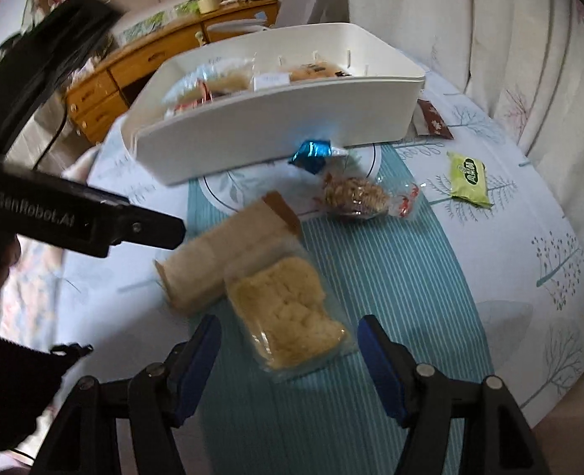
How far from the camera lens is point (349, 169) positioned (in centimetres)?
24.8

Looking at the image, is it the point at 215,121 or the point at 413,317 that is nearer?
the point at 413,317

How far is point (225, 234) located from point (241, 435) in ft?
0.531

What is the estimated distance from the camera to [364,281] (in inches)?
7.47

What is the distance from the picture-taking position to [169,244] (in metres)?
0.135

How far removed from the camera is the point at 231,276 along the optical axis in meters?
0.188

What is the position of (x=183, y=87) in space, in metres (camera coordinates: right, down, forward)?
(-0.132, -0.186, 0.256)

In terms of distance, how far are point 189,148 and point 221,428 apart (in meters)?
0.247

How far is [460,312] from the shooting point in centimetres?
16.5

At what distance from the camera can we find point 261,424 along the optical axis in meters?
0.144

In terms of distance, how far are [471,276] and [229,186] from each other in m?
0.247

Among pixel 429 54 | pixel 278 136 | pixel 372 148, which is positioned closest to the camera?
pixel 278 136

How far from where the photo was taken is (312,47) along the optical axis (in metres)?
0.341

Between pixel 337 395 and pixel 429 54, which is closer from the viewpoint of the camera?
pixel 337 395

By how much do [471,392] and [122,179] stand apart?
0.410 meters

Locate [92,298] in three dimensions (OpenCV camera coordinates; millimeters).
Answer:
(-217, 62, 210)

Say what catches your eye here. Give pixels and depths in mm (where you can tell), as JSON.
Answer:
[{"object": "dark red sachet", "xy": [433, 120], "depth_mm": 268}, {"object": "green packet", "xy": [468, 177], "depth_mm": 211}, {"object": "white bin", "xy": [272, 131], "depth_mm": 229}, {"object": "blue foil wrapper", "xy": [312, 154], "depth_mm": 203}, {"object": "table", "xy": [539, 277]}, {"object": "brown paper packet", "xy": [222, 265], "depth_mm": 196}]

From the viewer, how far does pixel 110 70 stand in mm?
785
